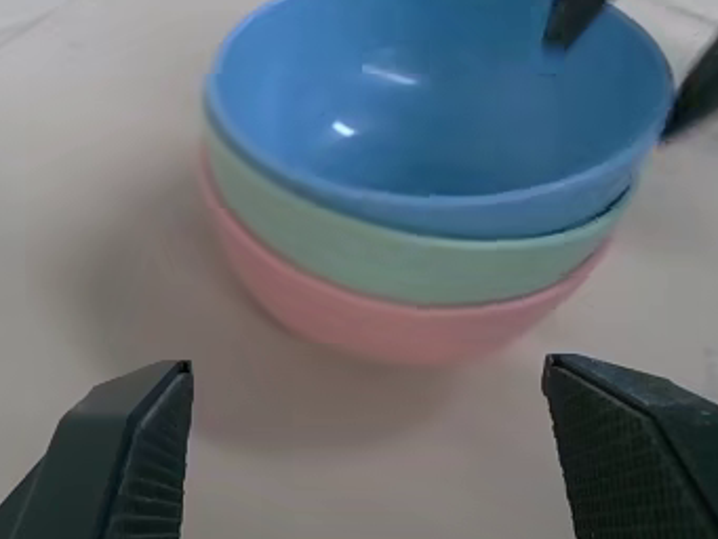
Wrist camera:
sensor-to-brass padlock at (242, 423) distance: Not found
green bowl pixel: (405, 243)
pixel of the pink bowl: (375, 316)
true distance the blue bowl at (432, 102) to the surface at (342, 512): 15 cm
